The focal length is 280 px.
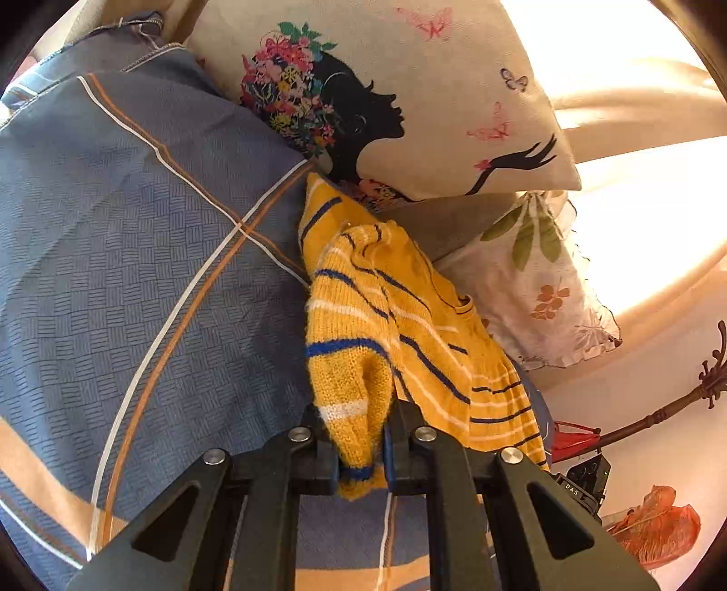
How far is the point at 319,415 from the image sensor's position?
8.9 cm

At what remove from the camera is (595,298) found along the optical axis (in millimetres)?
420

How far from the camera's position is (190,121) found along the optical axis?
0.512 ft

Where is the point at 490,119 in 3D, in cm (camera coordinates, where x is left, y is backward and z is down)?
(-10.2, -16.8, -14.7)

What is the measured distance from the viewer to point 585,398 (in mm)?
833

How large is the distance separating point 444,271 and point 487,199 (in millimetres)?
131

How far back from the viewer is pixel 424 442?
7.4 centimetres

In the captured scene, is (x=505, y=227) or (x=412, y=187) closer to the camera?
(x=412, y=187)

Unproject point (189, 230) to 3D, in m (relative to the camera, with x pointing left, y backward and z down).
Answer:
(0.106, -0.144, -0.046)

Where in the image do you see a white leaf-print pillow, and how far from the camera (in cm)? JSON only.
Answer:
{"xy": [541, 282], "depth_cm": 35.7}

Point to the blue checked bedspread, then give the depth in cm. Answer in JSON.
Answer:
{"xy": [136, 255], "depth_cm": 11.5}

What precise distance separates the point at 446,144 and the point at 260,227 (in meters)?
0.17

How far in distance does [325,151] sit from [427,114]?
0.11 meters

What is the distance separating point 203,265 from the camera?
14.6 centimetres

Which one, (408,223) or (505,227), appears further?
(408,223)

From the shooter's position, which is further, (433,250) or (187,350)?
(433,250)

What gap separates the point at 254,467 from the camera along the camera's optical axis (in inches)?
2.53

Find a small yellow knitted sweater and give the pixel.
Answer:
[391, 318]

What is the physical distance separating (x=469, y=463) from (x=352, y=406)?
1.64 inches

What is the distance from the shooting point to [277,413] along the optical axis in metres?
0.15
